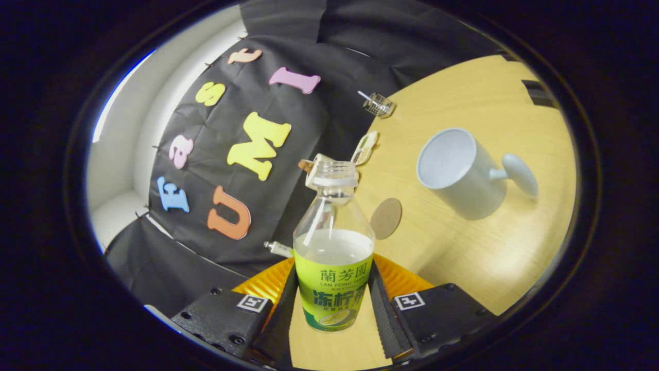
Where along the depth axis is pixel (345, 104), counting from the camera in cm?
76.4

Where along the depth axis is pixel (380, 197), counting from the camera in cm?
44.1

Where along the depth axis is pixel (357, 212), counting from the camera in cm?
11.2

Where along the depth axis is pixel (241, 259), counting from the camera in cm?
84.6

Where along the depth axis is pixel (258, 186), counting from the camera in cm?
82.0

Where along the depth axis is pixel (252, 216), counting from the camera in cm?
84.1

